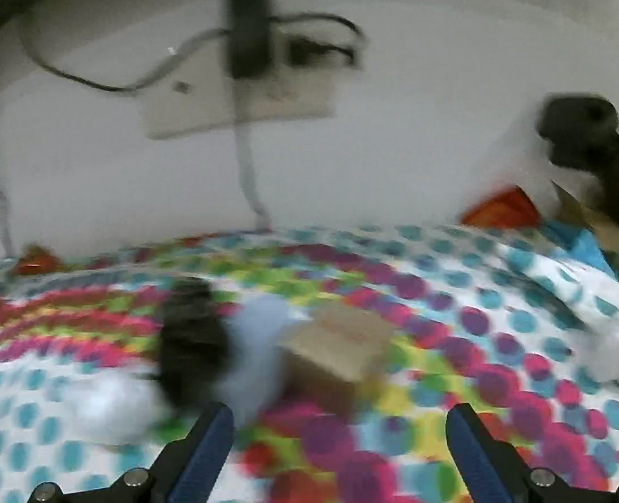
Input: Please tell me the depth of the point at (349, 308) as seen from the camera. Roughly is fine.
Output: 187 mm
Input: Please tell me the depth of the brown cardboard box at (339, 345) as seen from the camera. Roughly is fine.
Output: 166 mm
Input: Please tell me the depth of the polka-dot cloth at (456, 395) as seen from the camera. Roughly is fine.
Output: 178 mm
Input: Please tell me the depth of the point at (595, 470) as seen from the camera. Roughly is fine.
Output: 114 mm
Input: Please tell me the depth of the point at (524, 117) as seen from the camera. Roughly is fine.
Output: 276 mm
